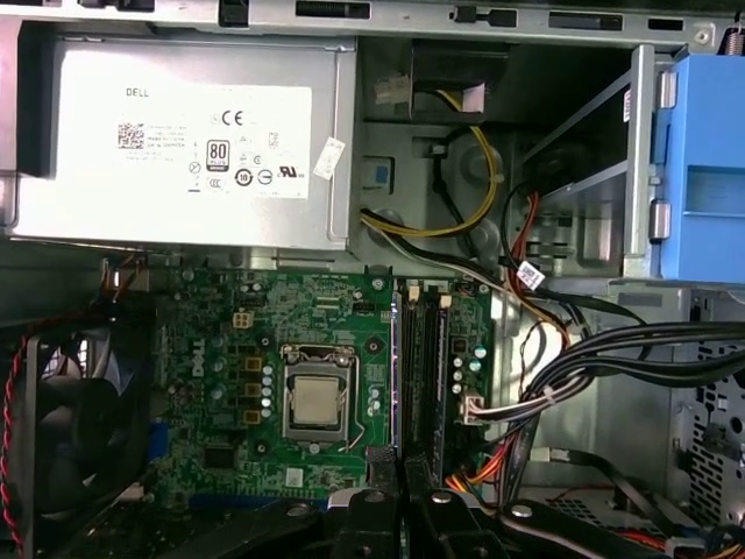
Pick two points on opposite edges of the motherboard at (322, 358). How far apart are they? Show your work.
Real size ≈ 15.7 cm
Opposite edges: (316, 499), (326, 273)
Apparent size = √((326 - 316)² + (499 - 273)²) = 226 px
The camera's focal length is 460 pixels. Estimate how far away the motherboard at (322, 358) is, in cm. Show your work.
Depth = focal length · real size / apparent size = 460 · 15.7 / 226 = 32.0 cm
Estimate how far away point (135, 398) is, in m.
0.266
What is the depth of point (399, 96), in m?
0.247
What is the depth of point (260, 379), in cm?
31.8
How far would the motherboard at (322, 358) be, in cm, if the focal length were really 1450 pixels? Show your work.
Depth = focal length · real size / apparent size = 1450 · 15.7 / 226 = 100.7 cm
